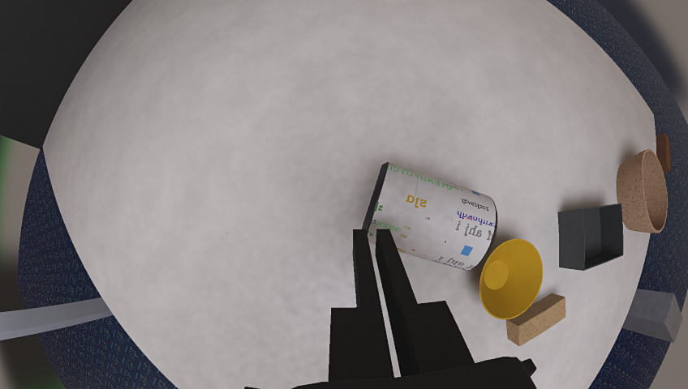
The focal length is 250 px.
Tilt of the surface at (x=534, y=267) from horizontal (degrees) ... 57
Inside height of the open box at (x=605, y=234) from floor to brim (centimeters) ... 5
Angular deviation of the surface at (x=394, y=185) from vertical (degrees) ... 72
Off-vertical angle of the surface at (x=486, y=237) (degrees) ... 82
